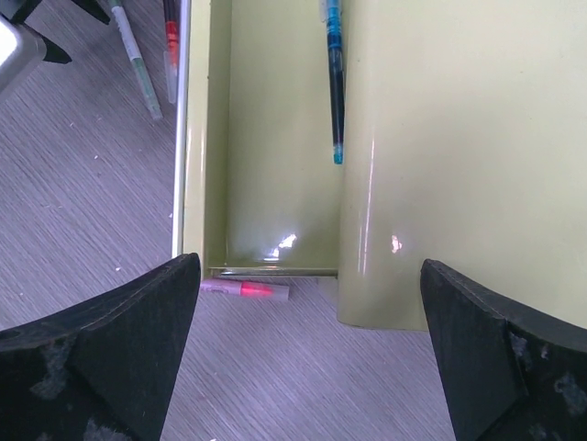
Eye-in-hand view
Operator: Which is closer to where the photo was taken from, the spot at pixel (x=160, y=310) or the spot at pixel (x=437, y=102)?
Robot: spot at pixel (x=160, y=310)
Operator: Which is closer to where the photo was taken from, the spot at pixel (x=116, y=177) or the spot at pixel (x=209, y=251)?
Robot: spot at pixel (x=209, y=251)
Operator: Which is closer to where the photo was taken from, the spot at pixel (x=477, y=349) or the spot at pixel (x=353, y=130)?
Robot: spot at pixel (x=477, y=349)
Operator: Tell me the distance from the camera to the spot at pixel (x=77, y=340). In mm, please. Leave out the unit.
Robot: 78
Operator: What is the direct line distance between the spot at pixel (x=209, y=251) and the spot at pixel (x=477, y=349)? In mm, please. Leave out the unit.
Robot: 147
